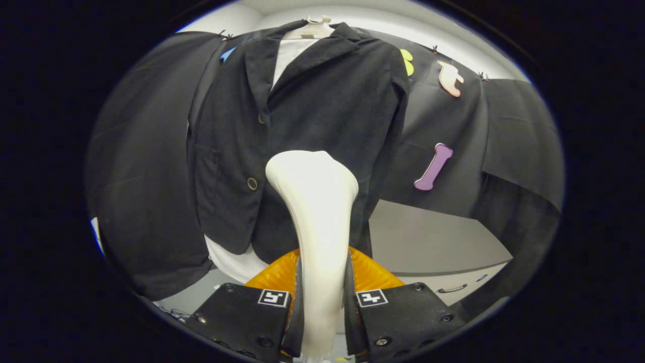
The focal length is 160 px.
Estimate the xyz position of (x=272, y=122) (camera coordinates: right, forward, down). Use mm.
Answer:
(-88, 234, -112)

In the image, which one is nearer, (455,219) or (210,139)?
(210,139)

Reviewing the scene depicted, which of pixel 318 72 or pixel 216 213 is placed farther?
pixel 216 213

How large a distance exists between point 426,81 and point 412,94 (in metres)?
0.138

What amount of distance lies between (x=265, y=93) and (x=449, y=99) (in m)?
0.849

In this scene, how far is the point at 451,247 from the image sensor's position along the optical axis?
28.4 centimetres

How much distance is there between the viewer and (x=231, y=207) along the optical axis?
0.874 ft

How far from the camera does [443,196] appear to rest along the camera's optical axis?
29.54 inches

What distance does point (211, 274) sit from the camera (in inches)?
34.14

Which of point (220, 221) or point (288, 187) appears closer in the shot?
point (288, 187)

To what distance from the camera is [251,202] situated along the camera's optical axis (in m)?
0.261

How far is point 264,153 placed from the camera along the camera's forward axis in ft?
0.806

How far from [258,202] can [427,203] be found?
88.7 cm

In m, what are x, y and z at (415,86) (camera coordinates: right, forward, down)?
(0.426, 0.546, -0.533)

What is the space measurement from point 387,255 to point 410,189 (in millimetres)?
640

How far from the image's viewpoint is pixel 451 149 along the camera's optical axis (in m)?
0.640

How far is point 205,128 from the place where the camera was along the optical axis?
0.237 meters

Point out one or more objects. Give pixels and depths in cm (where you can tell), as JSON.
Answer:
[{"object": "white garment steamer", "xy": [315, 211], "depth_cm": 12.5}, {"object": "hanger", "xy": [315, 27]}, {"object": "white shirt", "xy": [289, 55]}, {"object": "black jacket", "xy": [322, 106], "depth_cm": 22.2}]
